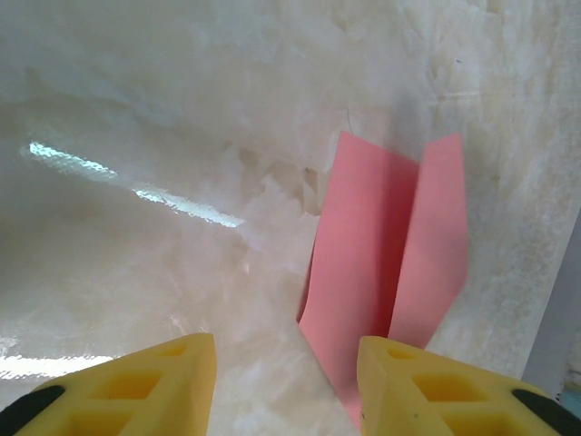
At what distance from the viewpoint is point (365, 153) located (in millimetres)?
190

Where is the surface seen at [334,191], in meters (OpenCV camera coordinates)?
(0.025, -0.015, 0.181)

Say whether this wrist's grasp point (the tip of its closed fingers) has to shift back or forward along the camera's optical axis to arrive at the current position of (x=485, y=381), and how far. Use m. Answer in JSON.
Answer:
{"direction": "back", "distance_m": 0.027}

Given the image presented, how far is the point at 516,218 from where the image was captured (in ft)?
1.248

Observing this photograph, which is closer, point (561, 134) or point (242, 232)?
point (242, 232)

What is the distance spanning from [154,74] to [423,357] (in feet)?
0.364

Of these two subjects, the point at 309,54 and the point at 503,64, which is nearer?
the point at 309,54

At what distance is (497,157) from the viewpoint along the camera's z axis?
1.017 feet

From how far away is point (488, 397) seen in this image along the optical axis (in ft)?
0.203

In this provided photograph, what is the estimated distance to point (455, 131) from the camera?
24.9cm

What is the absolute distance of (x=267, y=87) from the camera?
14.2 centimetres

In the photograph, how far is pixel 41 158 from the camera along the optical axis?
99mm

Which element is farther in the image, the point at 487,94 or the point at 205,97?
the point at 487,94

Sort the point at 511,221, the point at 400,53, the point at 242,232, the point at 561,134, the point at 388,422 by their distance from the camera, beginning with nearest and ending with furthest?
the point at 388,422
the point at 242,232
the point at 400,53
the point at 511,221
the point at 561,134

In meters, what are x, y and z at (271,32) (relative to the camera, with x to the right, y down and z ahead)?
(-0.005, -0.073, 0.138)

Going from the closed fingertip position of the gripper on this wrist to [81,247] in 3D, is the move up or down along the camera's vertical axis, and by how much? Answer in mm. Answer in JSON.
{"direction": "up", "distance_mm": 26}

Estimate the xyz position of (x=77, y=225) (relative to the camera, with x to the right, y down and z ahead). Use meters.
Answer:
(-0.064, 0.001, 0.109)

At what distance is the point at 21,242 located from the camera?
101mm

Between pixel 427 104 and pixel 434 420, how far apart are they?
8.00 inches

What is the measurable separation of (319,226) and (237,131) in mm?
67

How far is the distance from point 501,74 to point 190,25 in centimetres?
26.3

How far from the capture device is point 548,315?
650 mm

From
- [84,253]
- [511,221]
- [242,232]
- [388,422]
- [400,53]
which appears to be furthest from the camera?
[511,221]

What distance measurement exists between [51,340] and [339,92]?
0.496 ft

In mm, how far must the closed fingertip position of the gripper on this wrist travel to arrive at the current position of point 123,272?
65

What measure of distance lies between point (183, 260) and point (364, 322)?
0.451 feet

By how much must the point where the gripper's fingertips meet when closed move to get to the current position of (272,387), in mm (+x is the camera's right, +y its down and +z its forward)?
(-7, 52, 91)
